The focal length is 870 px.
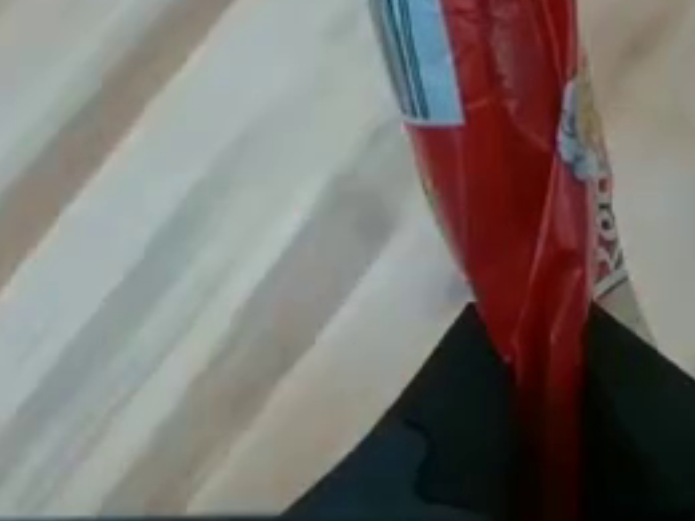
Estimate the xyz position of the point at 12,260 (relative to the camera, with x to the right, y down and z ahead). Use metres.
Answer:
(-0.148, -0.001, 0.408)

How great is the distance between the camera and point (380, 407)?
14.36 inches

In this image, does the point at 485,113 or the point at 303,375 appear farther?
the point at 303,375

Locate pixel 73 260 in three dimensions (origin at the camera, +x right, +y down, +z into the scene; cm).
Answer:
(-12.0, -0.1, 40.2)

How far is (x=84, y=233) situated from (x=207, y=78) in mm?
88

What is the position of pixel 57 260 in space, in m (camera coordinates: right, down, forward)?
(-0.127, -0.001, 0.404)

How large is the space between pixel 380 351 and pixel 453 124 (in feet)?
0.950

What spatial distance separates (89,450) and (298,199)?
0.137 meters

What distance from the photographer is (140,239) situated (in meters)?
0.397

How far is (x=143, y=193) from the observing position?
1.314 ft

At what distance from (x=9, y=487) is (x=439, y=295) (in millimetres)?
199

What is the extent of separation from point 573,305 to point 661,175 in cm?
29.3

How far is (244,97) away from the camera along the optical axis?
39.7 cm

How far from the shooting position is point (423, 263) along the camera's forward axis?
14.55 inches

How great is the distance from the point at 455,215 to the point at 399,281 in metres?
0.286

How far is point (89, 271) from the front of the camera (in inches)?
15.75

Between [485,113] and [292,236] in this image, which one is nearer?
[485,113]

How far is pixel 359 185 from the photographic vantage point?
1.248ft

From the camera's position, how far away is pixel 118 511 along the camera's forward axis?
381 mm

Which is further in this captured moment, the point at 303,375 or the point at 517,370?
the point at 303,375

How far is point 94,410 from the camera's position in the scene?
0.390 metres
